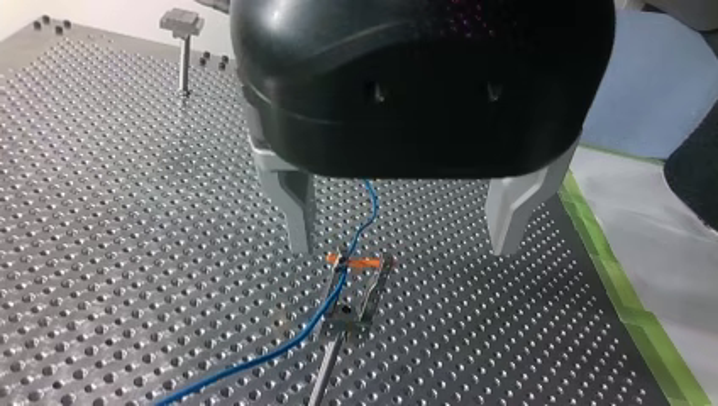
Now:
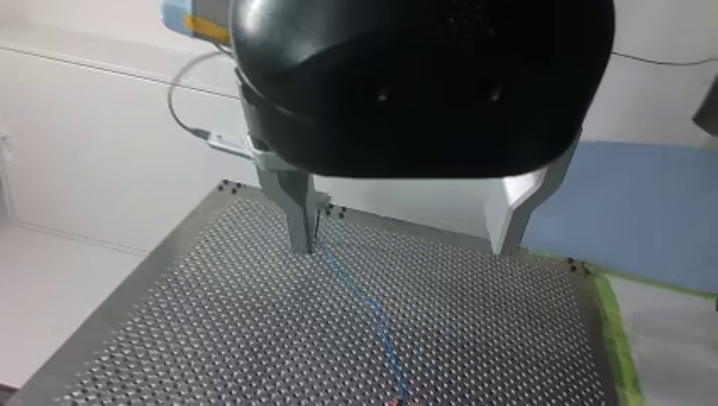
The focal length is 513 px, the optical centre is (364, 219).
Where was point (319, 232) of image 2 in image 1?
[191, 83]
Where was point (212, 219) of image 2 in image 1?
[23, 60]
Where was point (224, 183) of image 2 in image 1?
[43, 20]
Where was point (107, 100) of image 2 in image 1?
out of view
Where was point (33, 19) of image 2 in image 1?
out of view
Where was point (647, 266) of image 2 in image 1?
[587, 131]
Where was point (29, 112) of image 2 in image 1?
out of view
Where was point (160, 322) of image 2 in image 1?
out of view
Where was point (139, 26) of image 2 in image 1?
out of view
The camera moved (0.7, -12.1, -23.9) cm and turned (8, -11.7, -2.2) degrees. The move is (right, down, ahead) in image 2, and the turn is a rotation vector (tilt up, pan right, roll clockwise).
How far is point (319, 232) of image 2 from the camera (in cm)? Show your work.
Same point in image 1: (191, 83)
Lens distortion: small
Corrected for the turn = (191, 83) rotated by (-8, 11.7, 2.2) degrees = (308, 158)
Shift in y = 158 - 232 = -74 px
Pixels from centre = 158 - 219 = -61 px
Depth = (focal length × move down - pixels from centre × move ahead) / shift = (513 × (-12.1) - (-61) × (-23.9)) / (-74) = (-6207.3 - 1457.9) / (-74) = -7665.2 / (-74) = 103.6 cm
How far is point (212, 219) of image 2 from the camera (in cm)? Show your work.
Same point in image 1: (23, 60)
Lens distortion: small
Corrected for the turn = (23, 60) rotated by (-8, 11.7, 2.2) degrees = (170, 138)
Shift in y = 138 - 219 = -81 px
Pixels from centre = 138 - 219 = -81 px
Depth = (focal length × move down - pixels from centre × move ahead) / shift = (513 × (-12.1) - (-81) × (-23.9)) / (-81) = (-6207.3 - 1935.9) / (-81) = -8143.2 / (-81) = 100.5 cm
